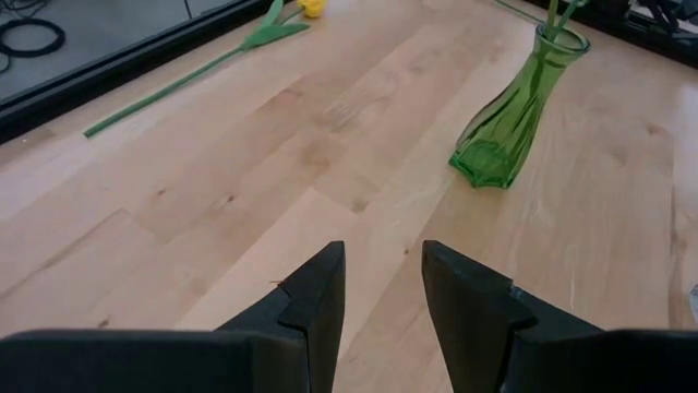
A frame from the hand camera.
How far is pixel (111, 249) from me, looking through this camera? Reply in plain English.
In camera coordinates, pixel (111, 249) has a depth of 0.236 m.
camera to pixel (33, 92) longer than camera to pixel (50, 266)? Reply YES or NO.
YES
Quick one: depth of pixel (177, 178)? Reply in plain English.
The camera sees pixel (177, 178) at a depth of 0.277 m.
